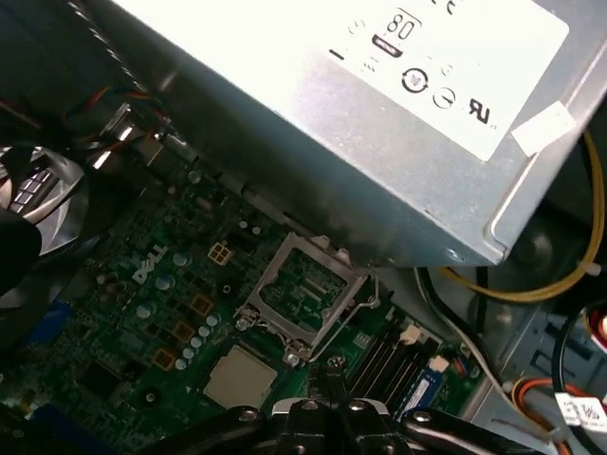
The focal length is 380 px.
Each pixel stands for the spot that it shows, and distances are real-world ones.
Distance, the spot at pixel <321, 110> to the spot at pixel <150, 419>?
Approximately 8.1 inches.
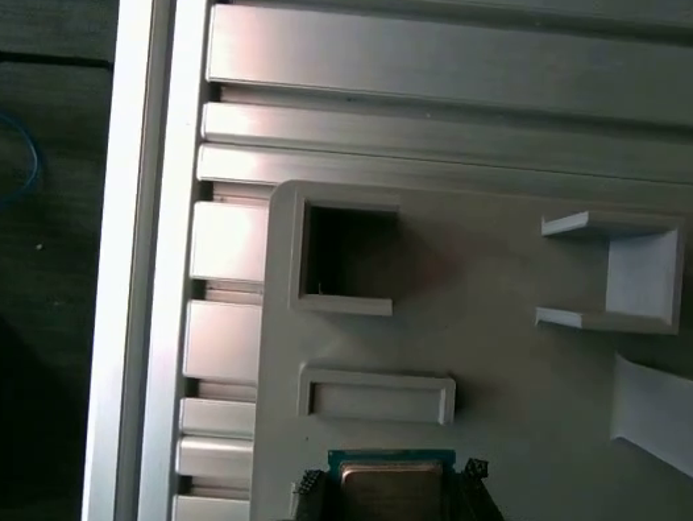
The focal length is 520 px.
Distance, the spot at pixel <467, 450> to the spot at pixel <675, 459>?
Approximately 2.8 inches.
